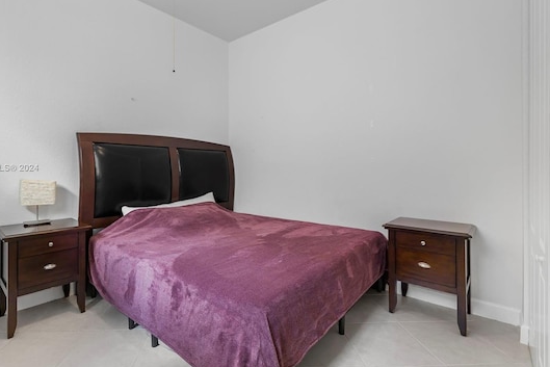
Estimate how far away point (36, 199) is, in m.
2.176
